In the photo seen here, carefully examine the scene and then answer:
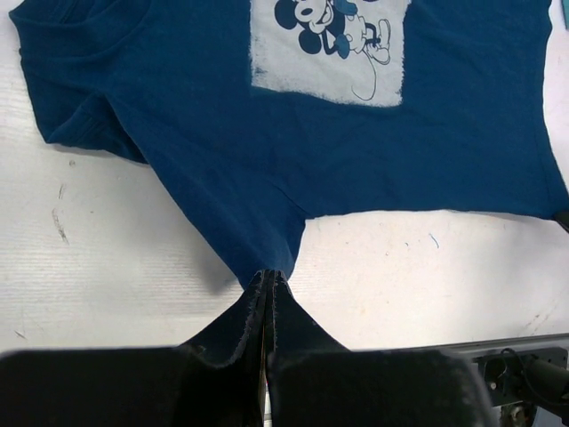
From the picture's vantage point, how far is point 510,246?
495 mm

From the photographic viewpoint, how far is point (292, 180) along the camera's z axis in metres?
0.342

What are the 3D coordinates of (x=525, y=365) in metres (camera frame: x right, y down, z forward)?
(0.337, 0.212, 0.489)

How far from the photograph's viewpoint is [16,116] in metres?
0.250

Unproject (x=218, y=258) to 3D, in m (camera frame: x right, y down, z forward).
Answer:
(-0.066, 0.039, 0.319)

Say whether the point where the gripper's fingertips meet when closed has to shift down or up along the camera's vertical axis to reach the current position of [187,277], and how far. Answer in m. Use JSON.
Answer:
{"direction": "down", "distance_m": 0.030}

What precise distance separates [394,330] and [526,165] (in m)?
0.315

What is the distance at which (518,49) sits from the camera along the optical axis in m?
0.474

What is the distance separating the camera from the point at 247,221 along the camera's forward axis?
0.311 meters

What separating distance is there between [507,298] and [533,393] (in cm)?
12.8

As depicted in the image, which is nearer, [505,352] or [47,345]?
[47,345]

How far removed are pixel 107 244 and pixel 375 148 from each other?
0.281 m

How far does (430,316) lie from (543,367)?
19.9cm

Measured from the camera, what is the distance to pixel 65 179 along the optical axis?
265 mm

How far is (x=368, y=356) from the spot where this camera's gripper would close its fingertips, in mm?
117

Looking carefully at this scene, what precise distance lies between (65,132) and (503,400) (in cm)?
60.7

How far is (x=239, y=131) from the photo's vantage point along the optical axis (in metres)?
0.317

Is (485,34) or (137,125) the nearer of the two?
(137,125)

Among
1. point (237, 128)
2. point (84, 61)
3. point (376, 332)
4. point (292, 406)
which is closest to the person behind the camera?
point (292, 406)

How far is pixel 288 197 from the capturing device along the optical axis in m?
0.341

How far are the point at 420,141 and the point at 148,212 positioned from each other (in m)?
0.311

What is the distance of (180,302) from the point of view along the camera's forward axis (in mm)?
307

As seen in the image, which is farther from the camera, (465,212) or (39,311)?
(465,212)

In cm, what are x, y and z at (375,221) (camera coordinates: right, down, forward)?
(9.6, 0.5, 39.0)

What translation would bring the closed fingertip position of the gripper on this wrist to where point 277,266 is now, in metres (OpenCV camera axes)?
(-0.003, 0.021, 0.167)

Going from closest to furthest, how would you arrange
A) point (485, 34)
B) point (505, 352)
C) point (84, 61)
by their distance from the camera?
point (84, 61), point (485, 34), point (505, 352)

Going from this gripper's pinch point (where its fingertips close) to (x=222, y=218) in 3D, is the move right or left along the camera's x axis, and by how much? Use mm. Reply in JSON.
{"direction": "left", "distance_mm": 48}
